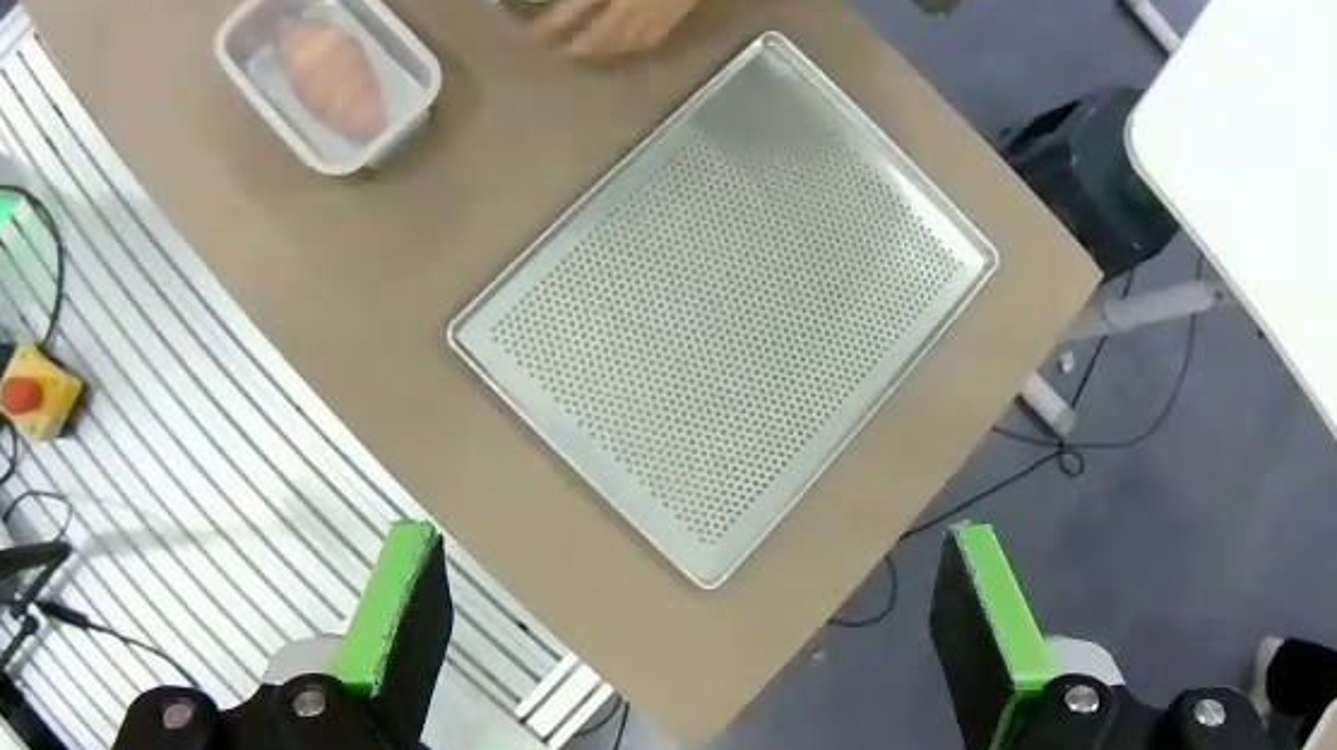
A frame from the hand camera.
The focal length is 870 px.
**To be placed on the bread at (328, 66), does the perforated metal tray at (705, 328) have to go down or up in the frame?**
up

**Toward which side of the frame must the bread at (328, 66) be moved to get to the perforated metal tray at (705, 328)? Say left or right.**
right

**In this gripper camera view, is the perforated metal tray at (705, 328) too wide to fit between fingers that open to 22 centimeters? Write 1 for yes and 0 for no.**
1

